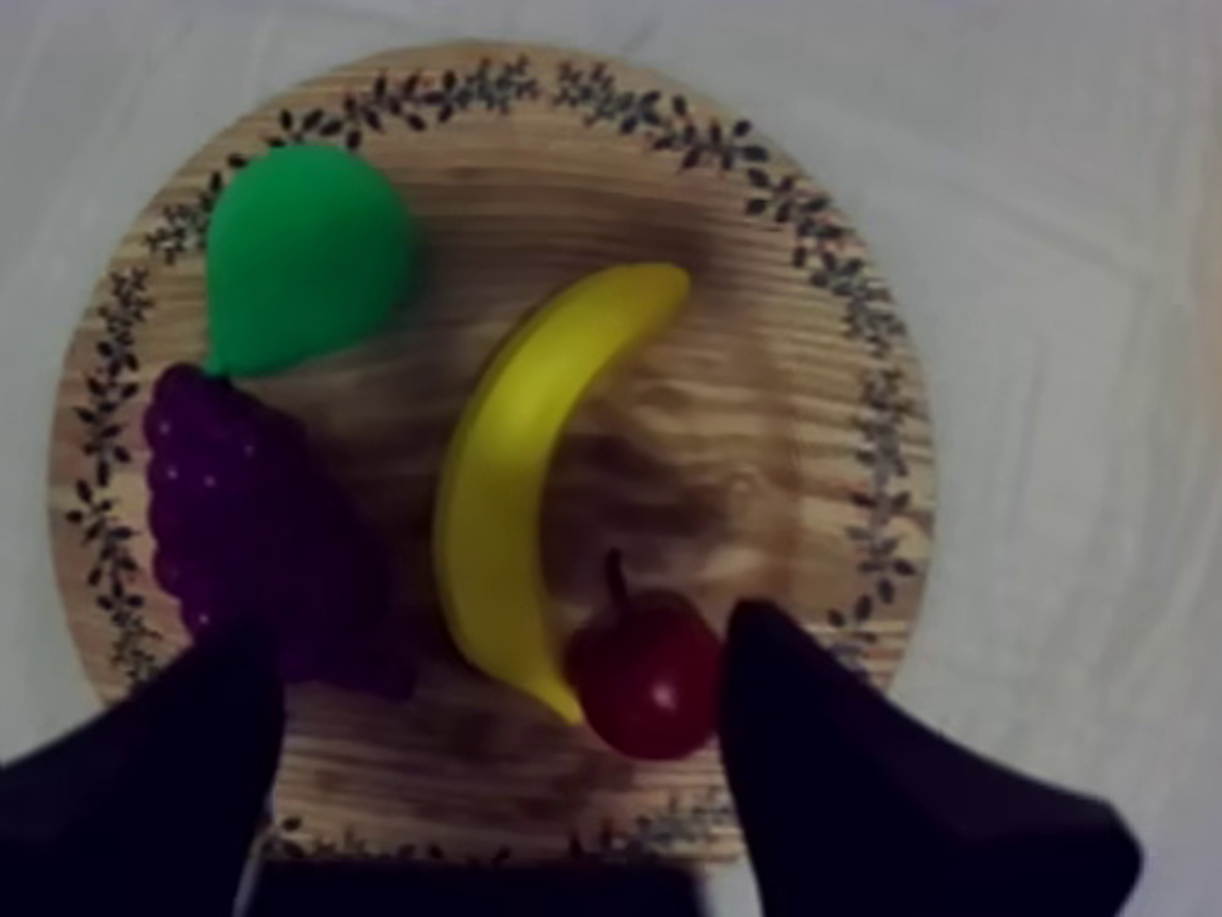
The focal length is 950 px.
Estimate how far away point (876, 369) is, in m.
0.30
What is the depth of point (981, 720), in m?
0.31
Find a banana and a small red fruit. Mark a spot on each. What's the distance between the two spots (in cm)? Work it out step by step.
Banana: at (615, 306), depth ~ 28.3 cm
Small red fruit: at (642, 654), depth ~ 27.5 cm
Offset in the image plane ~ 10.4 cm
Depth offset = 28.3 - 27.5 = 0.8 cm
Total distance = sqrt(offset in the image plane**2 + depth offset**2) = sqrt(10.4**2 + 0.8**2) = 10.4 cm
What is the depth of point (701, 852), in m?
0.30
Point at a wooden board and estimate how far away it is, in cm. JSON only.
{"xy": [745, 449], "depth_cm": 30.9}
